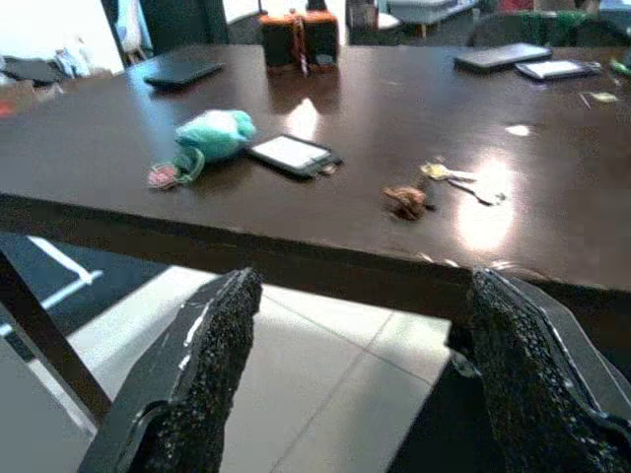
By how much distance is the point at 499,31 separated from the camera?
1.021m

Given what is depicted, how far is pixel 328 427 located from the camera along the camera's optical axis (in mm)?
934

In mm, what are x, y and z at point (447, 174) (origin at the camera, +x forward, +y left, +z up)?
(388, -125, 61)

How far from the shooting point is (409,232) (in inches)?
12.62

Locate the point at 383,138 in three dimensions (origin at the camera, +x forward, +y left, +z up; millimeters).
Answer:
(474, -77, 117)

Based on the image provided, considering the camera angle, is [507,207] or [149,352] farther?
[507,207]

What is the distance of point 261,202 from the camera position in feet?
1.240

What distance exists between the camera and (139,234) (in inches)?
15.22

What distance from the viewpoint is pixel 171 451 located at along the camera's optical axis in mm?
63

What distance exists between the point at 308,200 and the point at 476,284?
0.904 feet

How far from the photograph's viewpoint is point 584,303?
0.259 meters

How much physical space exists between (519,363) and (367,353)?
3.462 ft

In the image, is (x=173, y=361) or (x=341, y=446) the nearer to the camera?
(x=173, y=361)

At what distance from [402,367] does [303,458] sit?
0.331 meters

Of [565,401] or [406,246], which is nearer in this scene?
[565,401]

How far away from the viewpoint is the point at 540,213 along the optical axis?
0.327m

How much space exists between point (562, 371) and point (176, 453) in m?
0.066
